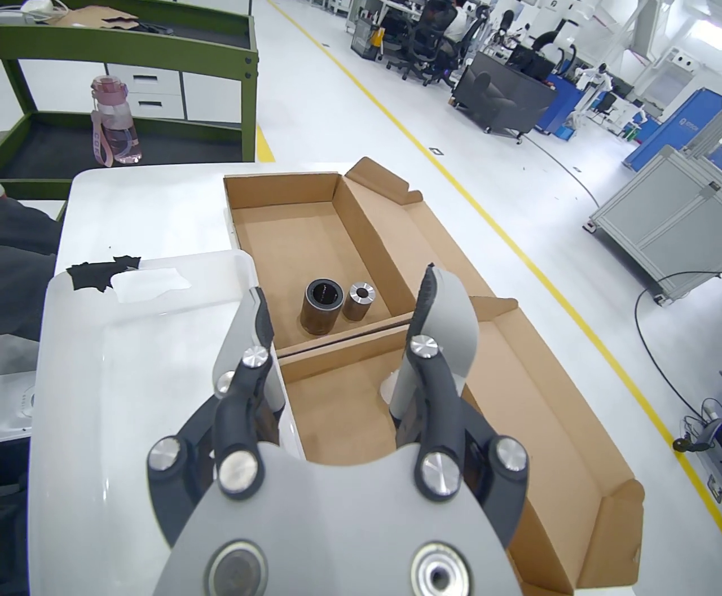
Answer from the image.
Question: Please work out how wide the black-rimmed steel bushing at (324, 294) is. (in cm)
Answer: about 4.6 centimeters

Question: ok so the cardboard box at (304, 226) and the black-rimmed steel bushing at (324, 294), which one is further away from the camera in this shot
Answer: the cardboard box

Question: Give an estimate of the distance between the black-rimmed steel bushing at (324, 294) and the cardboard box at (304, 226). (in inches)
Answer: about 7.5 inches

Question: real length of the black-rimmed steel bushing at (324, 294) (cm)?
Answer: about 8.1 centimeters

